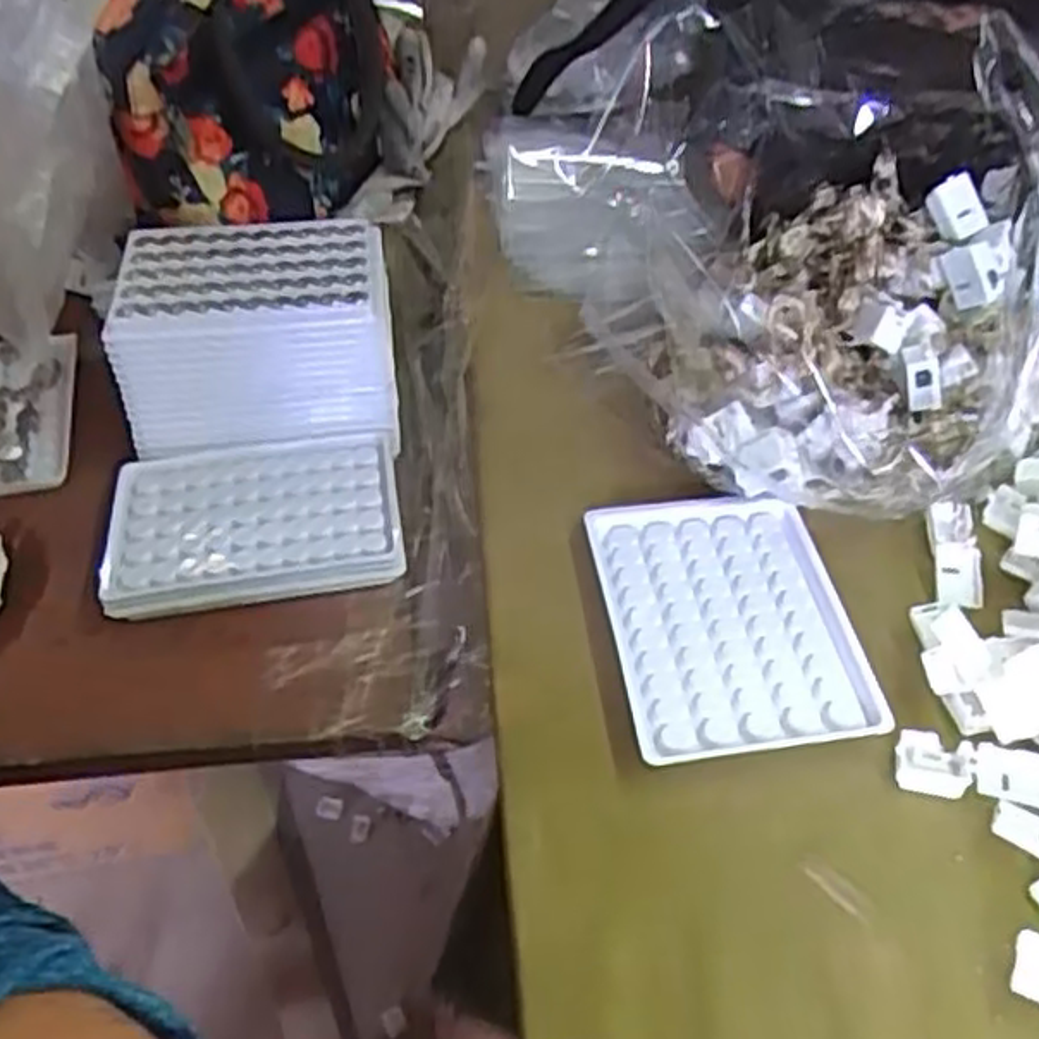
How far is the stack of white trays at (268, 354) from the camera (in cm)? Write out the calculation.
Edges: (101, 340), (393, 340)
Actual span ≈ 14.9 cm
Span in pixels = 393 − 101 = 292 px
Focal length ≈ 1090 px
Depth = focal length × actual span / span in pixels = 1090 × 14.9 / 292 = 55.6 cm
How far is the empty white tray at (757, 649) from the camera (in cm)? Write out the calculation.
Edges: (714, 497), (777, 750)
Actual span ≈ 10.6 cm
Span in pixels = √((777 − 714)² + (750 − 497)²) = 261 px
Depth = focal length × actual span / span in pixels = 1090 × 10.6 / 261 = 44.3 cm
